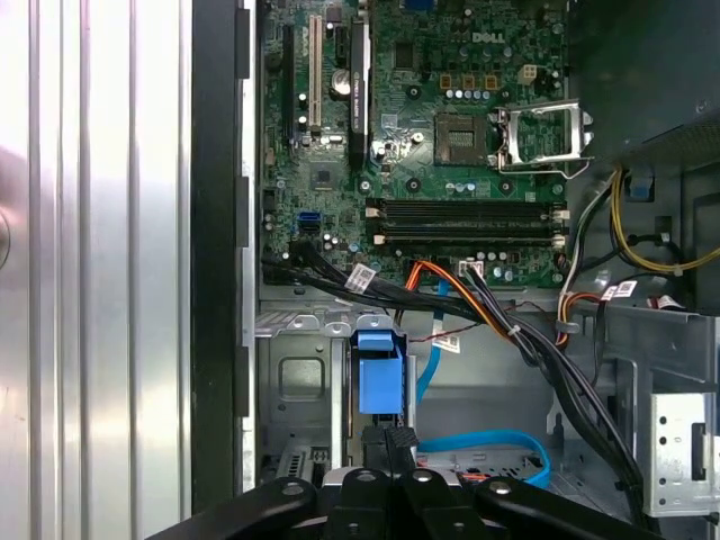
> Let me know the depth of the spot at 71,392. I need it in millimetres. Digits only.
362
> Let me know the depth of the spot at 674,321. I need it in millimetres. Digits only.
237
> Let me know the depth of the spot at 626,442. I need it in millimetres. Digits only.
255
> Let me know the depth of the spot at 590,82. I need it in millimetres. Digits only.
339
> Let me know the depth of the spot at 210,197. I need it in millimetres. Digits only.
193
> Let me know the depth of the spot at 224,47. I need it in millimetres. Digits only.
194
